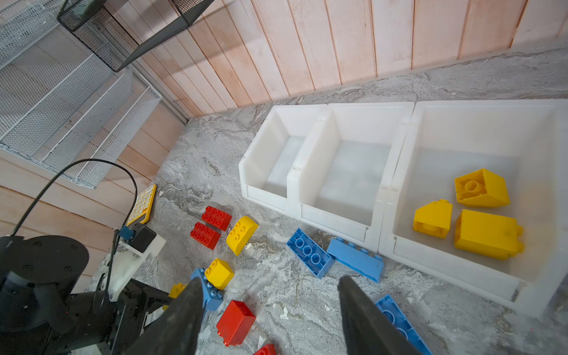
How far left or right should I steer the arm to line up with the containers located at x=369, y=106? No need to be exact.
right 15 centimeters
